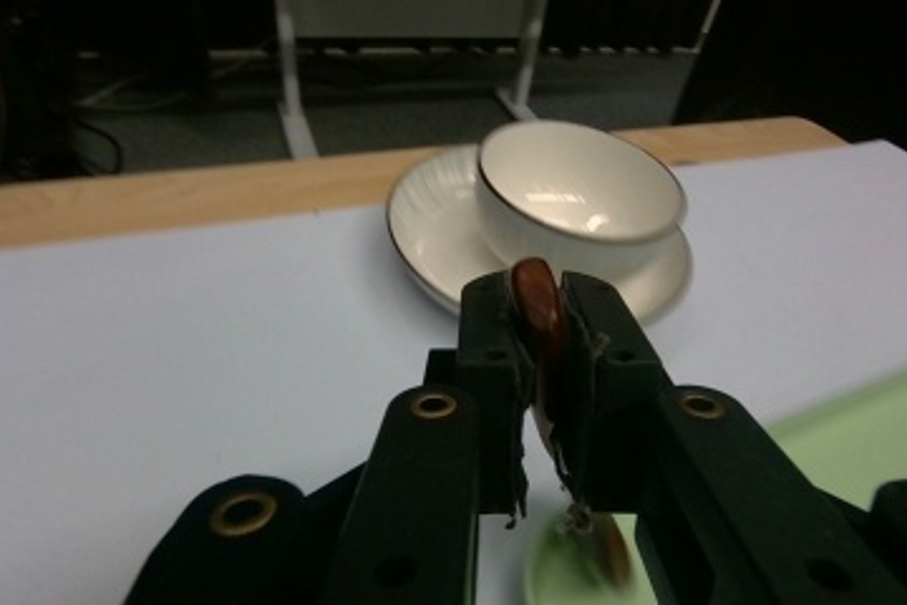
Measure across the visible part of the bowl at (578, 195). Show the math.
True size ~ 10.8 cm
Edge pixels: (476, 185), (680, 215)
Size in pixels = sqrt((680 - 476)**2 + (215 - 185)**2) = 206 px
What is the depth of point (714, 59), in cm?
148.4
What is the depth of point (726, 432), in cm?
6.7
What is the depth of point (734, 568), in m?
0.051
